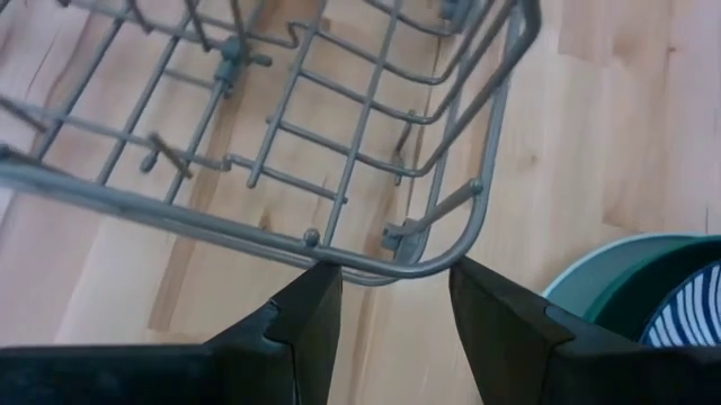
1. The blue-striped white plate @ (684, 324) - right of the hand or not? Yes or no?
Yes.
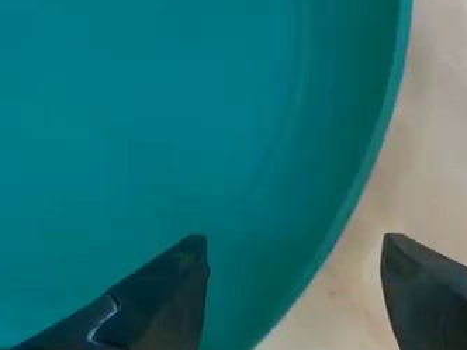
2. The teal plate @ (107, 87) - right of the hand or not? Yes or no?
No.
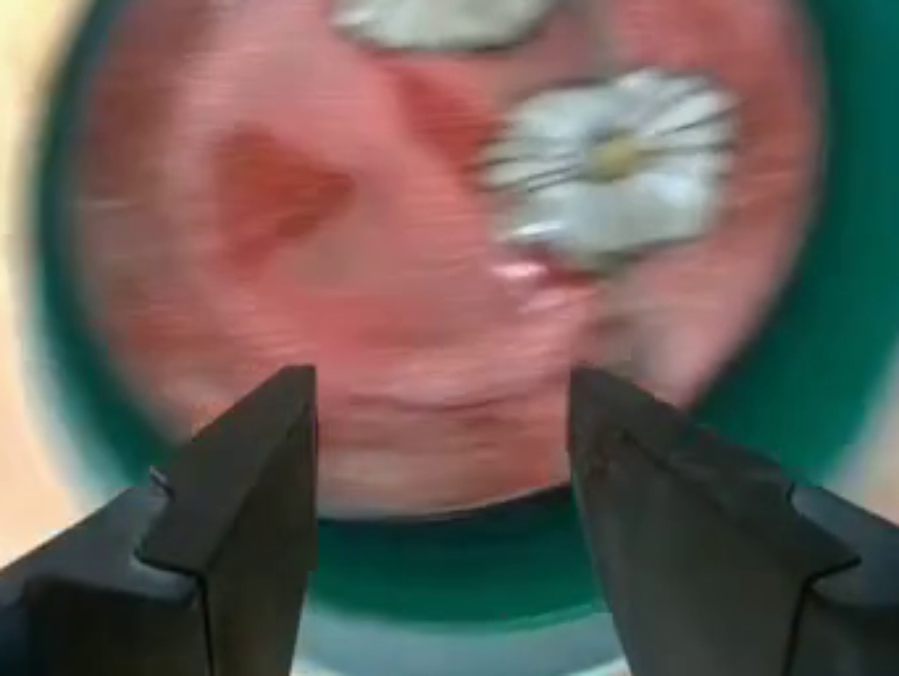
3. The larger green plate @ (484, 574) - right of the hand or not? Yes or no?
Yes.
